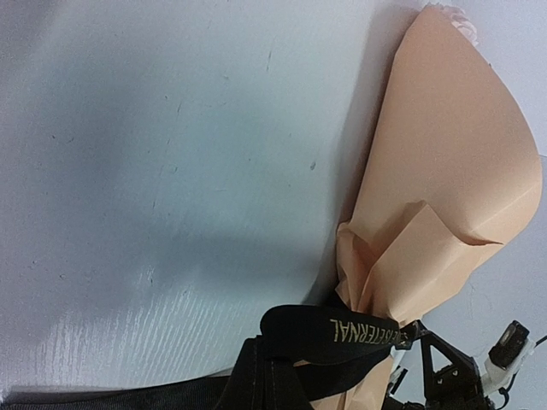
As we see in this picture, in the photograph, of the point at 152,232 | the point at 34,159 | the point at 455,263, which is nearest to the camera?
the point at 34,159

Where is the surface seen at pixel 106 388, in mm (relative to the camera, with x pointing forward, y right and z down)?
(91, -67, 79)

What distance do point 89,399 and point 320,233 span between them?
0.149m

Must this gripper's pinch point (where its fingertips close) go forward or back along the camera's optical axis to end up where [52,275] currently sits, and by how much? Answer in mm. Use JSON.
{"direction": "back", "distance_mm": 22}

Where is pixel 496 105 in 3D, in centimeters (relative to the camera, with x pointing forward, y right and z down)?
(11.4, 12.0, -4.9)

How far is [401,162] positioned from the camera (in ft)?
0.509

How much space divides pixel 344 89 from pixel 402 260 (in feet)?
0.331

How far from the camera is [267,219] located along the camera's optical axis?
0.439ft

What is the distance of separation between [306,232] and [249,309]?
5.2 centimetres

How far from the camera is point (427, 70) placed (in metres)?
0.144

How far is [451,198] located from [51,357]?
19.5cm

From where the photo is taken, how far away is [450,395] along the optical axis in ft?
0.770

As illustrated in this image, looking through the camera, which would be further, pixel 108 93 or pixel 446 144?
pixel 446 144

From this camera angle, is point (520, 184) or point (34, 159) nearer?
point (34, 159)

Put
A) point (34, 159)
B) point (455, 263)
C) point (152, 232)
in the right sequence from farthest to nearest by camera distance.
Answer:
point (455, 263), point (152, 232), point (34, 159)

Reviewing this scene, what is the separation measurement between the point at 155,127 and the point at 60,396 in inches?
4.39

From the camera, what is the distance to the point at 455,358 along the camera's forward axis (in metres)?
0.255

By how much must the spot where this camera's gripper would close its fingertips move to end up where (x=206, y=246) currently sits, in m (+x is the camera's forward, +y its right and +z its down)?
(0.019, -0.024, -0.033)

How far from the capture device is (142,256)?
0.094 meters

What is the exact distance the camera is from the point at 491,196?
0.121 metres

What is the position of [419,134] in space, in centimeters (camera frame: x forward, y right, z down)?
(14.9, 8.8, -3.7)

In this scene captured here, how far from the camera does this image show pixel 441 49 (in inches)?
5.29

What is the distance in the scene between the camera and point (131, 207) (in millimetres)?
87

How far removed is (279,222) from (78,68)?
108mm

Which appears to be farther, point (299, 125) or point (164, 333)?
point (299, 125)

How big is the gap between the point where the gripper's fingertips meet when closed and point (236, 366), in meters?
0.024

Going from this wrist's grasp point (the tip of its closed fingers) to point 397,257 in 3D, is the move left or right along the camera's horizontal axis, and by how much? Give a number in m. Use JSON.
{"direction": "right", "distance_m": 0.072}
